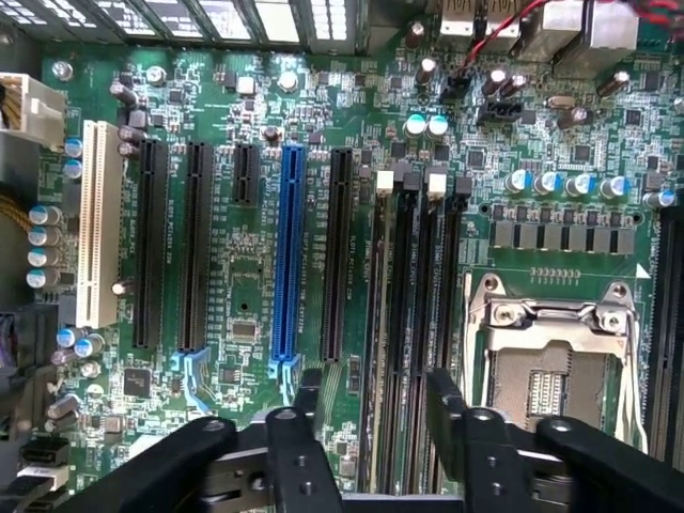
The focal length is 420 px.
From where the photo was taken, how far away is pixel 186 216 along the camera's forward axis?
178 mm

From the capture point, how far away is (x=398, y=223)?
18.0 cm

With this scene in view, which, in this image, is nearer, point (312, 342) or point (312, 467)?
point (312, 467)

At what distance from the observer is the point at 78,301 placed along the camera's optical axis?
0.562 ft

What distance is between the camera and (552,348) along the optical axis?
0.181 m

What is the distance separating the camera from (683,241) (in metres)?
0.178

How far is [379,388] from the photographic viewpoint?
18.4 centimetres

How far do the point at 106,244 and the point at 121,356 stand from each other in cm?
5.2

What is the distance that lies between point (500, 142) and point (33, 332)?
213mm

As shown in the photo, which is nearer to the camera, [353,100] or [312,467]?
[312,467]

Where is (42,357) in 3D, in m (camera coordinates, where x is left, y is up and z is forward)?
(0.127, -0.041, 0.177)

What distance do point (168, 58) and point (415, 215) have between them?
0.128 metres

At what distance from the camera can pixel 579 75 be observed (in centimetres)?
17.6

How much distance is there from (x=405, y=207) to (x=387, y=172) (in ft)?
0.063

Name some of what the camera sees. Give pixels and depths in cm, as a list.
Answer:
- motherboard (244,305): 18.6 cm

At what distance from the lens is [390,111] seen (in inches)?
7.17

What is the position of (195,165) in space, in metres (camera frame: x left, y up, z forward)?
(0.061, 0.040, 0.176)

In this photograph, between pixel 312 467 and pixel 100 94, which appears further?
pixel 100 94
